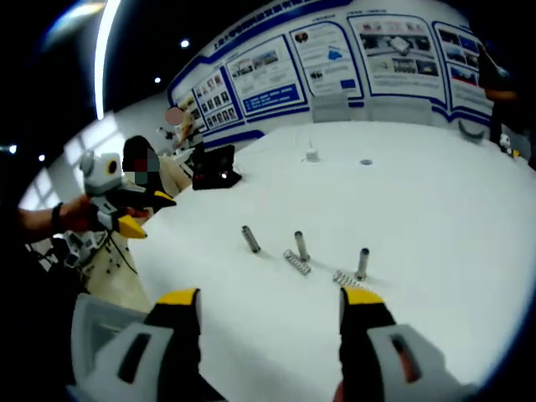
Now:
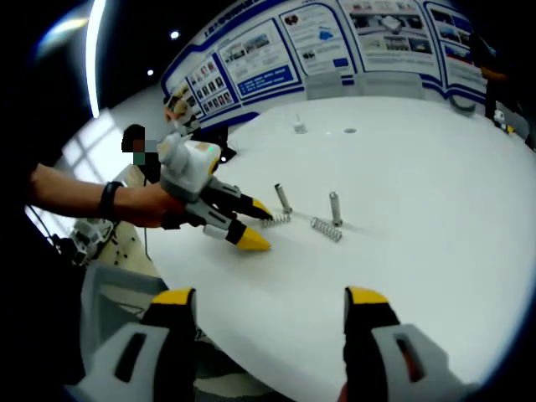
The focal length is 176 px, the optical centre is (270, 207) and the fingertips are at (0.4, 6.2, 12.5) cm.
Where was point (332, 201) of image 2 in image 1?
[362, 257]
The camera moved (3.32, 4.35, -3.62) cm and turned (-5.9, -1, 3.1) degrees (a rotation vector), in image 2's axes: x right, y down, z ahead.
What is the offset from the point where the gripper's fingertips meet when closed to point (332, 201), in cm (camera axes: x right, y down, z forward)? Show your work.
In image 1: (362, 257)
Lens distortion: too large to triangulate
Depth by eye ≈ 22.1 cm
Right of the camera ≈ 8.1 cm
Down from the camera ≈ -0.8 cm
Offset = (right, down, depth) - fingertips = (8.1, -0.8, 22.1) - (0.4, 6.2, 12.5) = (7.7, -7.0, 9.6) cm
Between the fingers? no
